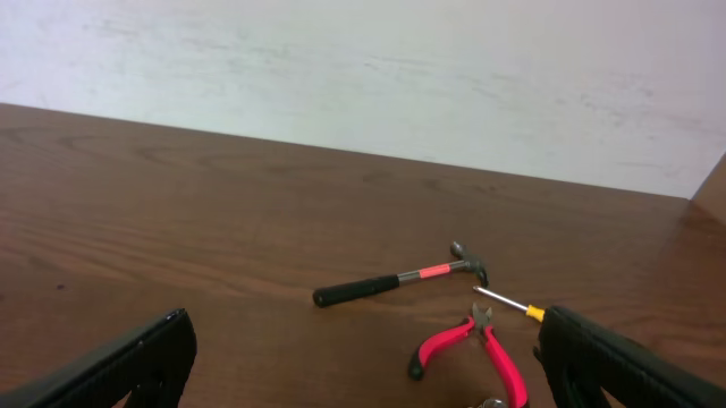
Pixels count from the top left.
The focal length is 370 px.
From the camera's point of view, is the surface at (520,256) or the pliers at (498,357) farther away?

I think the surface at (520,256).

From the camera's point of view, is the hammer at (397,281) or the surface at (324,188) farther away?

I think the surface at (324,188).

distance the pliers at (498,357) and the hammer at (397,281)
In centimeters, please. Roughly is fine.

~11 cm

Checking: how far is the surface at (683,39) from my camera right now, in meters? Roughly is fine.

Roughly 0.51 m from the viewpoint.

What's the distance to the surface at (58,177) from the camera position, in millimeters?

The surface at (58,177) sits about 442 mm away.

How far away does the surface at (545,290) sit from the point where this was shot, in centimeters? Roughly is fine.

37 cm or so.

